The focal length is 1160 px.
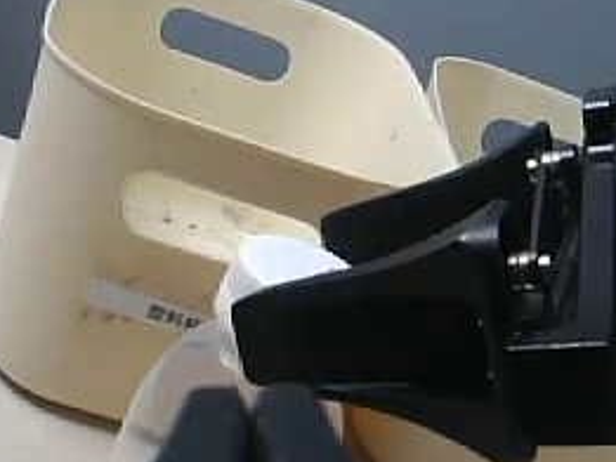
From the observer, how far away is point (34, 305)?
481 millimetres

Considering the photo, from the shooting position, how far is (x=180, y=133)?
43.0cm

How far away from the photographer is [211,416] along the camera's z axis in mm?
109

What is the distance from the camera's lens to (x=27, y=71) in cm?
109.0

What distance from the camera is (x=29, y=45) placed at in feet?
3.542

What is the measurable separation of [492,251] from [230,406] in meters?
0.170

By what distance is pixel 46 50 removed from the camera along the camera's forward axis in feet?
1.475

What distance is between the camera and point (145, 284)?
46.7 cm

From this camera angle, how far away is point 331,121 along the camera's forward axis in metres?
0.661

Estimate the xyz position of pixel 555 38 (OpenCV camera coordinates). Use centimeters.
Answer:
(21.5, -16.8, 102.1)

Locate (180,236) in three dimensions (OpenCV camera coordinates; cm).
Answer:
(-7.4, 0.3, 66.8)

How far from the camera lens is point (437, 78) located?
24.95 inches

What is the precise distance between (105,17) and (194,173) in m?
0.217

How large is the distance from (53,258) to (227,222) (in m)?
0.234

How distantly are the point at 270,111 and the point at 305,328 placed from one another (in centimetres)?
39.3

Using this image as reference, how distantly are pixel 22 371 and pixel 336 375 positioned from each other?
23.7 centimetres

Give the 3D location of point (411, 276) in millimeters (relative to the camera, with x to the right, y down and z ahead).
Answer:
(25, 11, 282)

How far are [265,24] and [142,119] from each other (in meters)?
0.252
